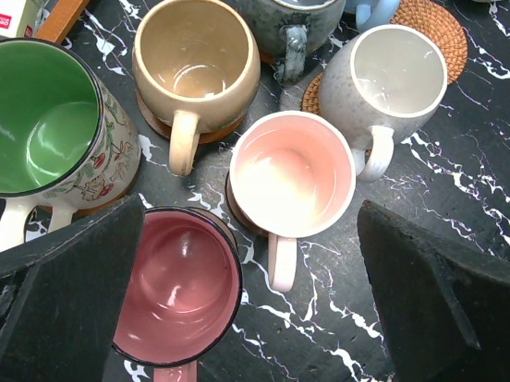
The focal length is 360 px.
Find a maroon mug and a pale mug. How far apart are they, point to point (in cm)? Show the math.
Maroon mug: at (182, 299), depth: about 30.9 cm
Pale mug: at (383, 82), depth: about 33.1 cm
Difference in the image plane: about 26.2 cm
Depth difference = 33.1 - 30.9 = 2.2 cm
Straight-line distance = sqrt(difference in the image plane^2 + depth difference^2) = sqrt(26.2^2 + 2.2^2) = 26.3 cm
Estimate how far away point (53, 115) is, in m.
0.314
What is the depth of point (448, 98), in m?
0.377
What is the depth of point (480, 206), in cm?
35.7
